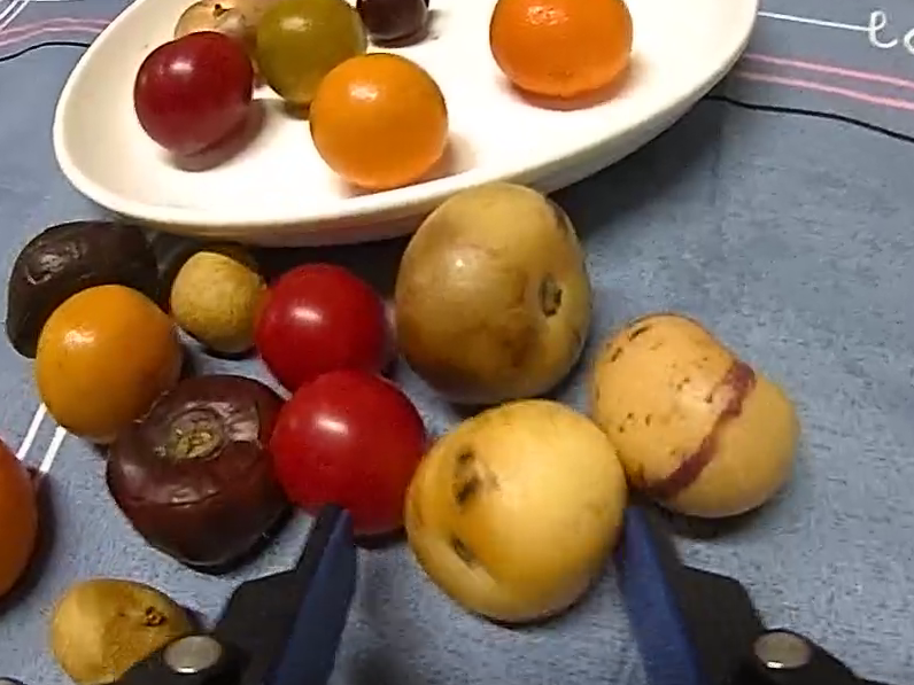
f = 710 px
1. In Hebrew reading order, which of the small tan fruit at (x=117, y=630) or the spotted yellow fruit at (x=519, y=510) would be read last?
the small tan fruit
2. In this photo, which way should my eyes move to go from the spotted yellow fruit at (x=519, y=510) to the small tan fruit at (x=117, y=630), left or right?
left
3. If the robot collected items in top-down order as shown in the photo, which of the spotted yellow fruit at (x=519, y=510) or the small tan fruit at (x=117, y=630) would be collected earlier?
the spotted yellow fruit
